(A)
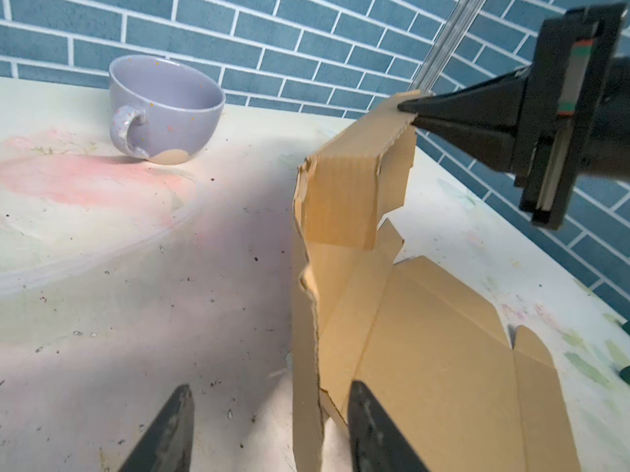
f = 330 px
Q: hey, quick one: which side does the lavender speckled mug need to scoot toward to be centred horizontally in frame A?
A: Right.
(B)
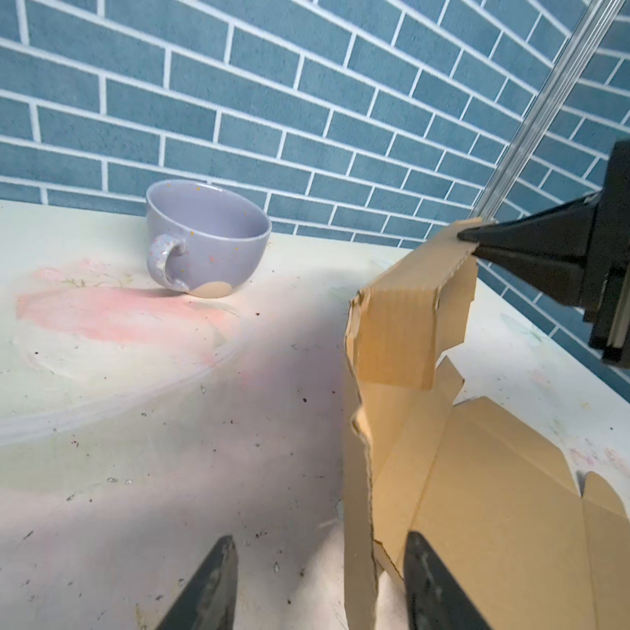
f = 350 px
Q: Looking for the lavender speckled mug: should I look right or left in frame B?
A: Left.
